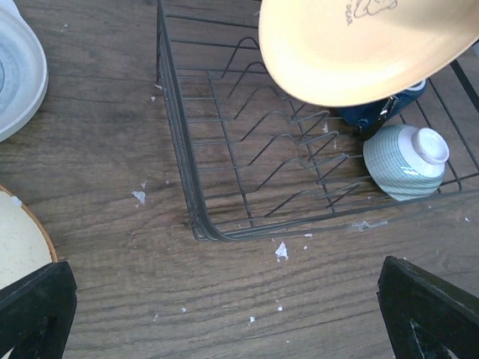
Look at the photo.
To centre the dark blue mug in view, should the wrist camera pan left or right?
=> Right
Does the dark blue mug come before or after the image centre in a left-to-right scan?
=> After
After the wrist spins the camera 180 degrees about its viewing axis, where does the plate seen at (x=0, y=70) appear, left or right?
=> Right
